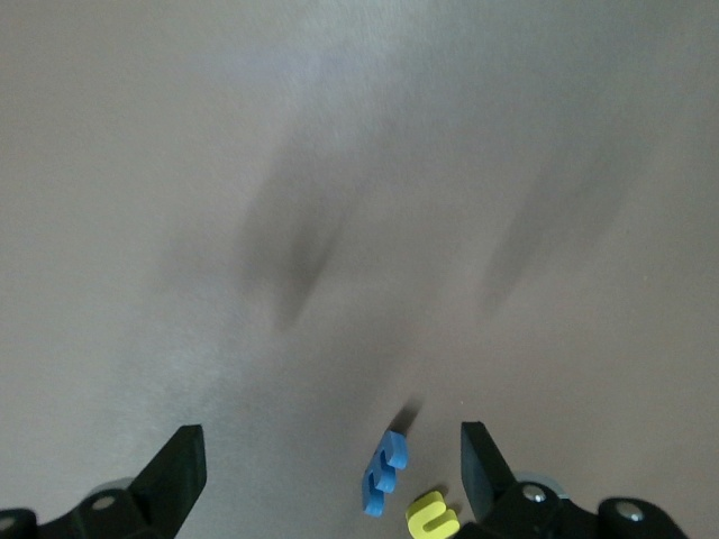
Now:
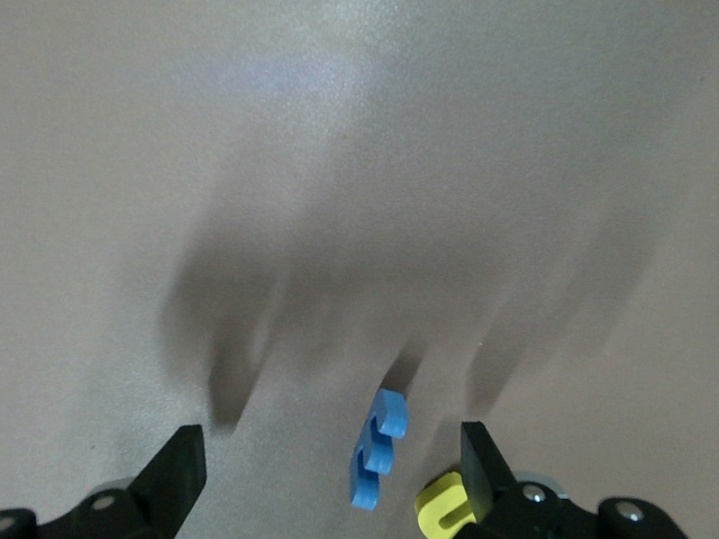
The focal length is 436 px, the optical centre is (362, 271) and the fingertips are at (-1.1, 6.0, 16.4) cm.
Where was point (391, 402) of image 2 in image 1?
[396, 442]
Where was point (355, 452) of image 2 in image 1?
[366, 473]
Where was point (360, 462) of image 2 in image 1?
[371, 482]
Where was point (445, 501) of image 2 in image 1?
[428, 512]
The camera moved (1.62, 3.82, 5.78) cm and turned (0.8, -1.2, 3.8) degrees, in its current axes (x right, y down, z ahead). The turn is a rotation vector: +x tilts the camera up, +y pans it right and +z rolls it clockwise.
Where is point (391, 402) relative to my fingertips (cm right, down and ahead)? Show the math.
Same point in image 1: (396, 442)
Lens distortion: small
Without the rotation = (396, 442) rotated by (-0.8, 1.2, -3.8) degrees = (417, 446)
Parallax in y = 446 - 402 = 44 px
Pixels from centre = 446 - 271 = 175 px
Depth = (focal length · move down - pixels from centre · move ahead) / parallax = (436 · 3.82 - 175 · 5.78) / 44 = (1665.52 - 1011.5) / 44 = 654.02 / 44 = 14.9 cm
Right of the camera = (x - centre x) · depth / focal length = (391 - 362) · 14.9 / 436 = 1.0 cm
Down from the camera = (y - centre y) · depth / focal length = (402 - 271) · 14.9 / 436 = 4.5 cm
Offset = (right, down, depth) - fingertips = (1.0, 4.5, 14.9) - (-1.1, 6.0, 16.4) = (2.1, -1.5, -1.5) cm
Between the fingers? maybe
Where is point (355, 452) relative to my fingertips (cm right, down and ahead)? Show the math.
Same point in image 1: (366, 473)
Lens distortion: small
Without the rotation = (366, 473) rotated by (-0.8, 1.2, -3.8) degrees = (389, 480)
Parallax in x = 389 - 355 = 34 px
Pixels from centre = 389 - 362 = 27 px
Depth = (focal length · move right - pixels from centre · move ahead) / parallax = (436 · 1.62 - 27 · 5.78) / 34 = (706.32 - 156.06) / 34 = 550.26 / 34 = 16.2 cm
Right of the camera = (x - centre x) · depth / focal length = (355 - 362) · 16.2 / 436 = -0.3 cm
Down from the camera = (y - centre y) · depth / focal length = (452 - 271) · 16.2 / 436 = 6.7 cm
Offset = (right, down, depth) - fingertips = (-0.3, 6.7, 16.2) - (-1.1, 6.0, 16.4) = (0.8, 0.7, -0.2) cm
Between the fingers? yes
